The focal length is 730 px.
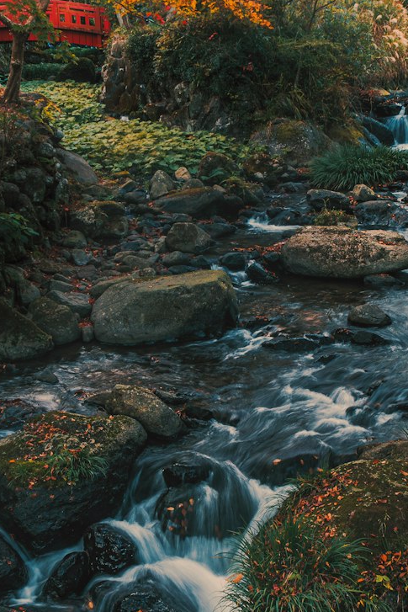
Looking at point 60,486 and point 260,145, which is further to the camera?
point 260,145

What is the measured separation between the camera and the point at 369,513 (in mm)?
4609

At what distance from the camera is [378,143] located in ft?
53.6

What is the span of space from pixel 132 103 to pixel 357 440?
1402 cm

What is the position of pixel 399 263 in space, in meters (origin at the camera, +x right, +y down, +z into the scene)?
(2.68, -0.59, 9.93)

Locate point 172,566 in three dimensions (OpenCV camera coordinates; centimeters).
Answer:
(-23, 190, 535)

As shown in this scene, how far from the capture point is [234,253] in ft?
35.1

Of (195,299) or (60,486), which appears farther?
(195,299)

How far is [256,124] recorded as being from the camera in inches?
622

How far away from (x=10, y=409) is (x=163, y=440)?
1572mm

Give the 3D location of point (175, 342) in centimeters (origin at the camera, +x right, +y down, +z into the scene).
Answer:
(-32, 42, 850)

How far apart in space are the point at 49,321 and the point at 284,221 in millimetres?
5134

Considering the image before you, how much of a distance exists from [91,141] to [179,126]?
2.08m

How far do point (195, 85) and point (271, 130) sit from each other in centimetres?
216

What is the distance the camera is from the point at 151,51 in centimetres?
1774

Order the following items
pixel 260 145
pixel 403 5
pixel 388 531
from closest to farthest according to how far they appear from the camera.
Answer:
pixel 388 531
pixel 260 145
pixel 403 5

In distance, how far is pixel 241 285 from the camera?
396 inches

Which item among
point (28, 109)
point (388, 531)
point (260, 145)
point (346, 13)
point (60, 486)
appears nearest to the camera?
point (388, 531)

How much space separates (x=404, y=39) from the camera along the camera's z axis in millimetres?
19853

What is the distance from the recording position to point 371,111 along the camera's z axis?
17.5 m

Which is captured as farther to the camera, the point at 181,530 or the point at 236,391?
the point at 236,391

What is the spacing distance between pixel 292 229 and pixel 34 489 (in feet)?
24.5

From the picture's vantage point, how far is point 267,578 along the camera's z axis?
15.0ft
